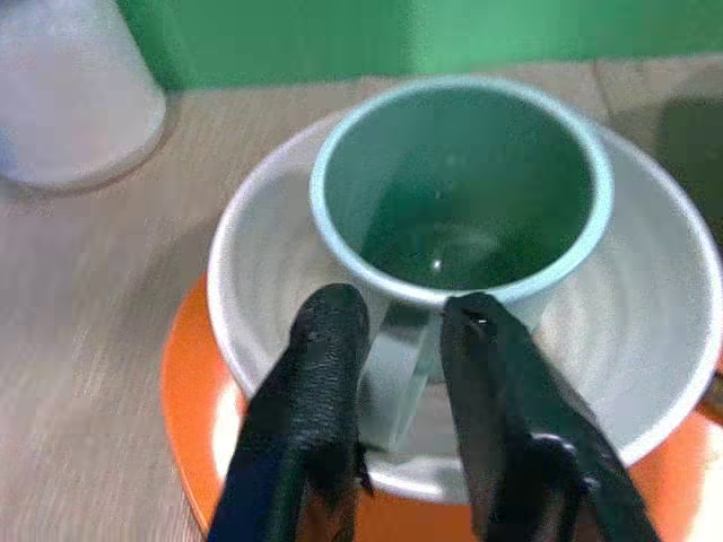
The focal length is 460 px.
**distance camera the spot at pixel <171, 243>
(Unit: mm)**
265 mm

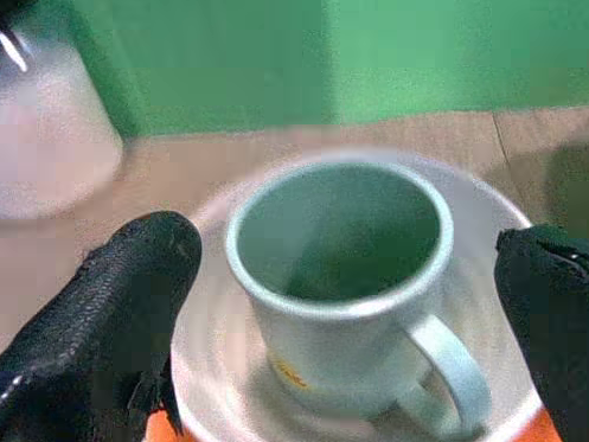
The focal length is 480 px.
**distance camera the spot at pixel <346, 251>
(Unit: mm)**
222 mm

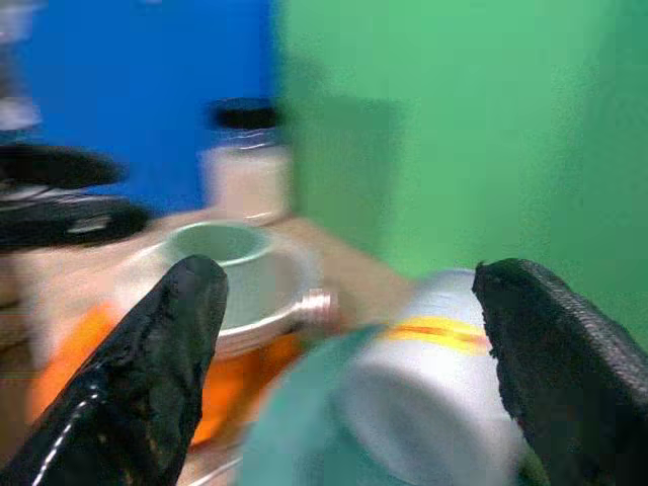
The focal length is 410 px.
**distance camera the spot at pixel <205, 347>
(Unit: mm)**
86 mm

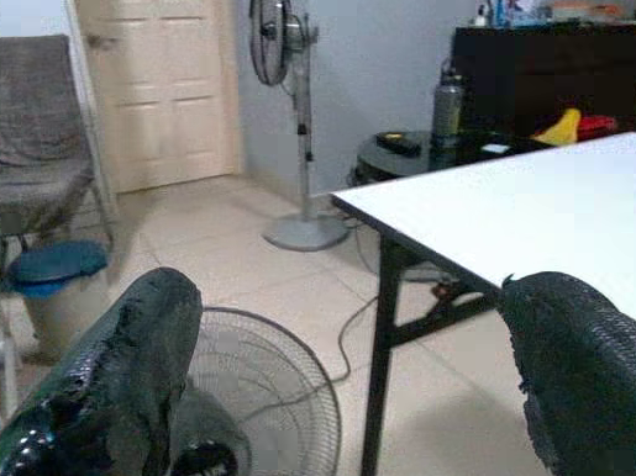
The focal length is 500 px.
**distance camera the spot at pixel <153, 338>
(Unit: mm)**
77 mm

